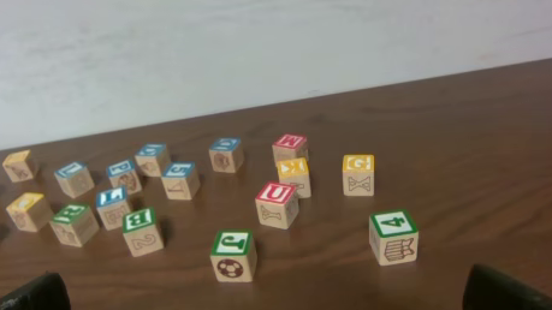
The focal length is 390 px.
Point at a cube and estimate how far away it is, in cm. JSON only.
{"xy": [143, 238], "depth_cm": 35.8}
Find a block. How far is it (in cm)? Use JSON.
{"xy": [395, 236], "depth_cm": 29.8}
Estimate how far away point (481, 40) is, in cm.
58.9
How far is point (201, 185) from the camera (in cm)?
45.5
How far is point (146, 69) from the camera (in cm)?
58.4
